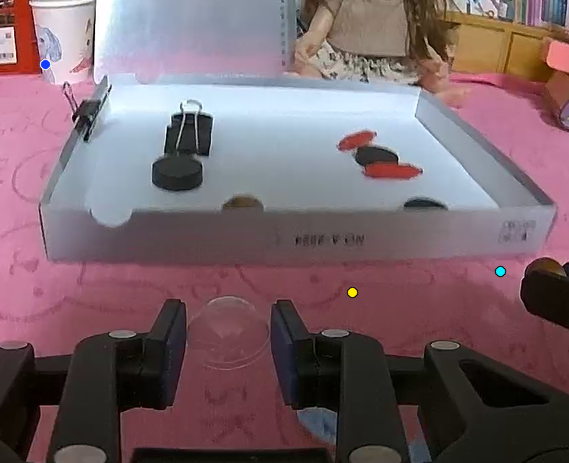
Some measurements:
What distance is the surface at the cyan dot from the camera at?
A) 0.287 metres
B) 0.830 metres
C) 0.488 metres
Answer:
A)
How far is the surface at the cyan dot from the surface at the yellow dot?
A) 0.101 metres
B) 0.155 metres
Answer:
A)
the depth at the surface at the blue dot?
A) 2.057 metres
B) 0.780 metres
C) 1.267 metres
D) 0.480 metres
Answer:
D)
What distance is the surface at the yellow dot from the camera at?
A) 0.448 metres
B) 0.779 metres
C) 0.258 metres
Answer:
C)
